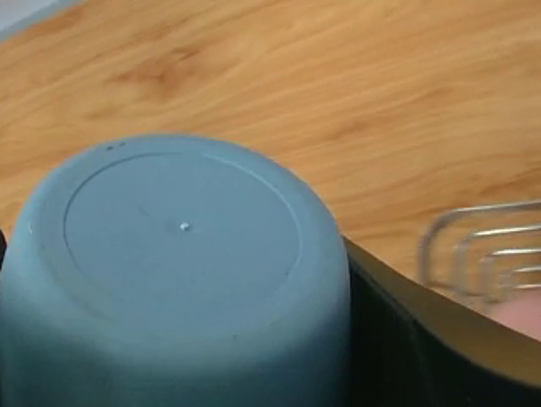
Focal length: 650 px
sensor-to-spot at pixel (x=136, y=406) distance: 0.082m
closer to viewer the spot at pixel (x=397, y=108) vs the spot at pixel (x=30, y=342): the spot at pixel (x=30, y=342)
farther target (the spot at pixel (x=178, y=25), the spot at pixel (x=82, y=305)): the spot at pixel (x=178, y=25)
